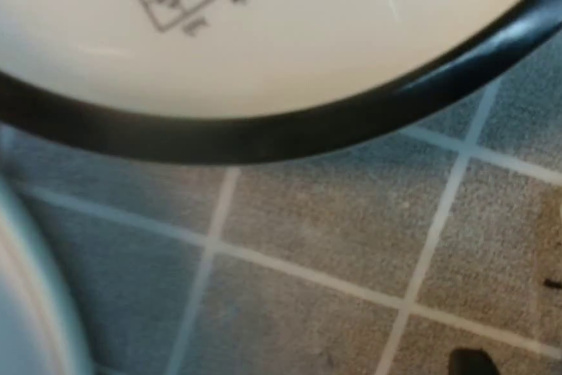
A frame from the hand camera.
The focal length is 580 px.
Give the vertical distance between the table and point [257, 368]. 0.0 inches.
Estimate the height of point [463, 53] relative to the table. 0.9 inches.
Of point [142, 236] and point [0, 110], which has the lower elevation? Point [142, 236].
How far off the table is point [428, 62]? 0.8 inches.
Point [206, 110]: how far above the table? 0.6 inches.
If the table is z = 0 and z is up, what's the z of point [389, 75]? 0.7 inches.
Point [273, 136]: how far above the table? 0.8 inches.
